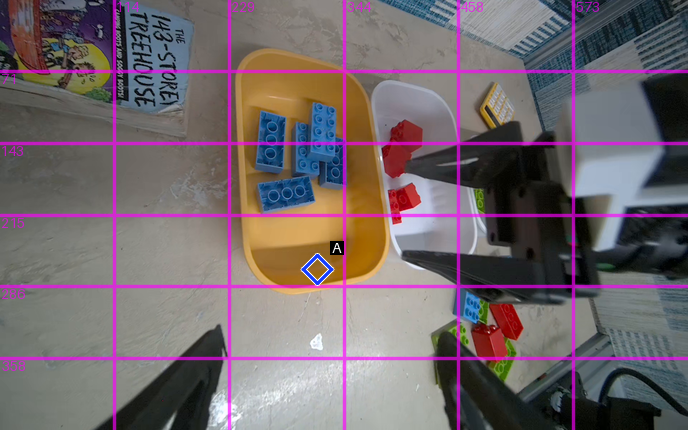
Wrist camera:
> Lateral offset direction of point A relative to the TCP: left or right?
left
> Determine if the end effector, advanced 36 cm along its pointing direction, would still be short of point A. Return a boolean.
false
